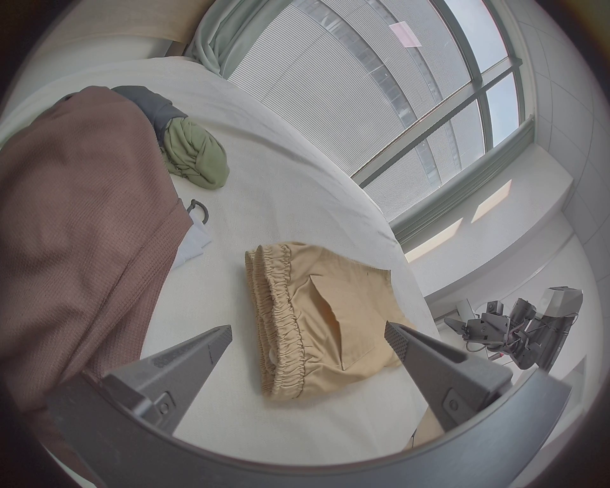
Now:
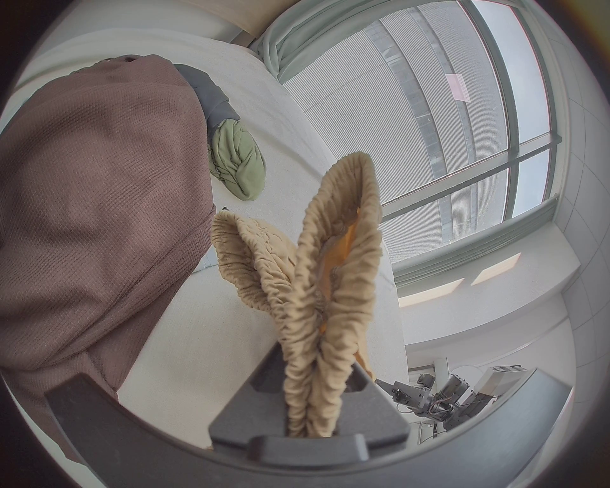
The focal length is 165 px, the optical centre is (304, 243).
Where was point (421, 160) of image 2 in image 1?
[389, 115]
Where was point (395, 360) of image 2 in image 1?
[420, 314]
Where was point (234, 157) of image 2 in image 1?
[190, 150]
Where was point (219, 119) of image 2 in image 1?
[165, 120]
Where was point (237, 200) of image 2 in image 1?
[205, 191]
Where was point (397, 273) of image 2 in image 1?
[397, 230]
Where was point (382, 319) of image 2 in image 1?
[394, 276]
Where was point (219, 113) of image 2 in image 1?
[164, 115]
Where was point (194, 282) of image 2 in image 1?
[177, 277]
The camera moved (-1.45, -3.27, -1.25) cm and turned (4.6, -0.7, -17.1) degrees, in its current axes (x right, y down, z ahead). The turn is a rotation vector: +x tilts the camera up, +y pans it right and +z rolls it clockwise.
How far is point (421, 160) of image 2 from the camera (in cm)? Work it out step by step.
In image 1: (389, 115)
Lens distortion: too large to triangulate
Depth ≈ 107.6 cm
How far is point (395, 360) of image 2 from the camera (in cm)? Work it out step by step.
In image 1: (420, 314)
Lens distortion: too large to triangulate
Depth ≈ 60.7 cm
